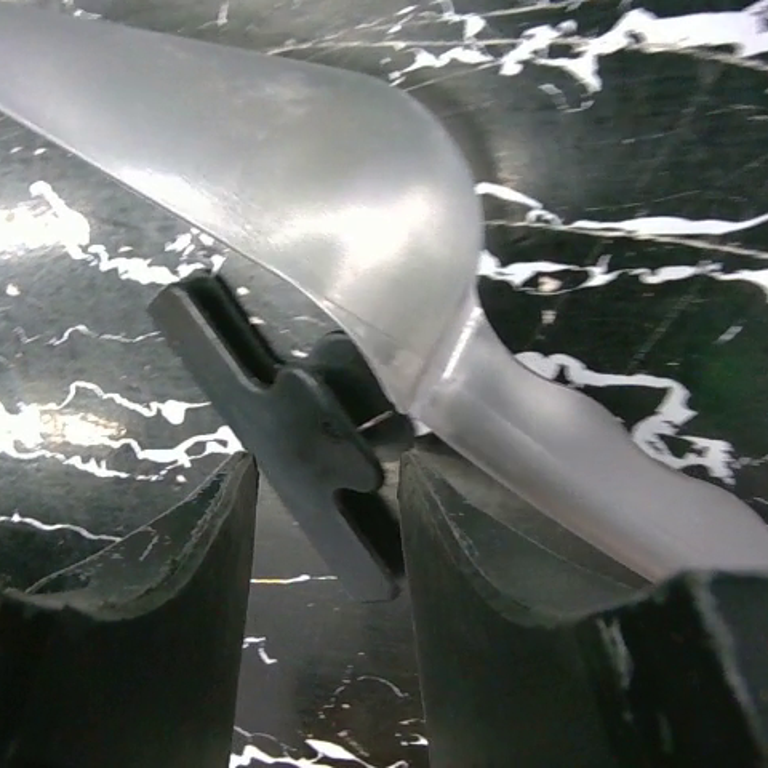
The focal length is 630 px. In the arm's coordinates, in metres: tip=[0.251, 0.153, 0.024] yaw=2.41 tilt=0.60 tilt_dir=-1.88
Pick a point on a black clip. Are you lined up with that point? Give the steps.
Black clip: pixel (296, 415)
Going straight down, the gripper lands at: (338, 460)
Error right in the picture: about -0.012 m
Error up in the picture: about 0.010 m
Picture right, in the arm's axes = (cos(yaw), sin(yaw)) = (cos(2.41), sin(2.41)) = (-0.744, 0.668)
Picture up, in the arm's axes = (-sin(yaw), cos(yaw)) = (-0.668, -0.744)
Move = error right * picture right + error up * picture up = -0.012 * (-0.744, 0.668) + 0.010 * (-0.668, -0.744) = (0.002, -0.015) m
Target = tip + move = (0.251, 0.153) + (0.002, -0.015) = (0.253, 0.138) m
Distance to move = sqrt(0.002^2 + (-0.015)^2) = 0.015 m
Lined up (within 0.02 m)? 0.015 < 0.02, so yes
